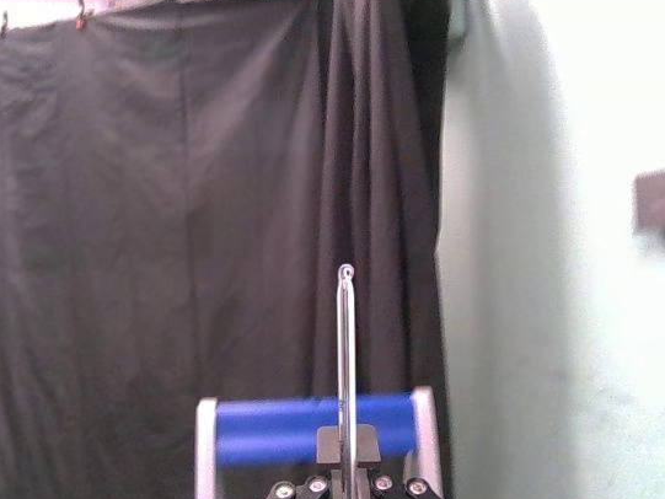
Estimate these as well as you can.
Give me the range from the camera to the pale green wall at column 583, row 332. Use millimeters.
about 914 millimeters
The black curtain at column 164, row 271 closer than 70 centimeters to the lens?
no
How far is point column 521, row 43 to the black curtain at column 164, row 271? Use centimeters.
about 104.7 centimeters
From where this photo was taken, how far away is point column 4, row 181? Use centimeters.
about 141.4 centimeters
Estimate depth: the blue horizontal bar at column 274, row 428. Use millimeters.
about 602 millimeters
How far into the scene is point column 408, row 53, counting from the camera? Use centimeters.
about 109.1 centimeters
